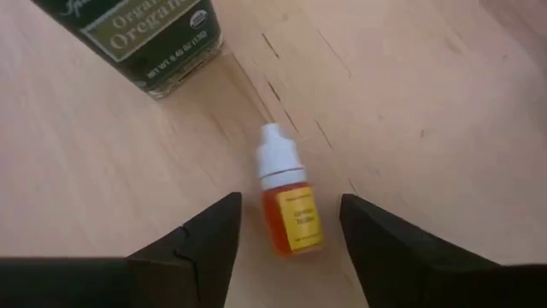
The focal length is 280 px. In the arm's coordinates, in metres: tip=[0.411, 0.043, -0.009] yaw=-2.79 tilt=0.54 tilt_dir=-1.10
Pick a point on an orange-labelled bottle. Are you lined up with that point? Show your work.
Orange-labelled bottle: at (293, 222)
Spot straight below the gripper: (298, 202)
Offset right in the picture ≈ -0.002 m
Offset up in the picture ≈ -0.007 m
Picture right, in the arm's axes = (cos(yaw), sin(yaw)) = (cos(-2.79), sin(-2.79)) = (-0.939, -0.344)
Picture up, in the arm's axes = (-sin(yaw), cos(yaw)) = (0.344, -0.939)
Move = offset right × picture right + offset up × picture up = -0.002 × (-0.939, -0.344) + (-0.007) × (0.344, -0.939) = (-0.001, 0.007) m
Goal = tip + move = (0.411, 0.043) + (-0.001, 0.007) = (0.410, 0.050) m
Length of the move = √((-0.001)² + 0.007²) = 0.007 m
Lined up (within 0.02 m)? 0.007 < 0.02, so yes
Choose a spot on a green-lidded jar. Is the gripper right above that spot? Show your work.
Green-lidded jar: at (155, 37)
Spot straight below the gripper: (298, 202)
Offset right in the picture ≈ -0.046 m
Offset up in the picture ≈ 0.052 m
Picture right, in the arm's axes = (cos(yaw), sin(yaw)) = (cos(-2.79), sin(-2.79)) = (-0.939, -0.344)
Picture up, in the arm's axes = (-sin(yaw), cos(yaw)) = (0.344, -0.939)
Move = offset right × picture right + offset up × picture up = -0.046 × (-0.939, -0.344) + 0.052 × (0.344, -0.939) = (0.061, -0.033) m
Goal = tip + move = (0.411, 0.043) + (0.061, -0.033) = (0.472, 0.010) m
Length of the move = √(0.061² + (-0.033)²) = 0.069 m
Lined up (within 0.02 m)? 0.069 ≥ 0.02, so no
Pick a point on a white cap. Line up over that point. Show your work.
White cap: at (276, 153)
Spot straight below the gripper: (298, 202)
Offset right in the picture ≈ -0.008 m
Offset up in the picture ≈ 0.018 m
Picture right, in the arm's axes = (cos(yaw), sin(yaw)) = (cos(-2.79), sin(-2.79)) = (-0.939, -0.344)
Picture up, in the arm's axes = (-sin(yaw), cos(yaw)) = (0.344, -0.939)
Move = offset right × picture right + offset up × picture up = -0.008 × (-0.939, -0.344) + 0.018 × (0.344, -0.939) = (0.014, -0.014) m
Goal = tip + move = (0.411, 0.043) + (0.014, -0.014) = (0.425, 0.029) m
Length of the move = √(0.014² + (-0.014)²) = 0.01980 m
Lined up to begin with (within 0.02 m)? 0.01980 < 0.02, so yes
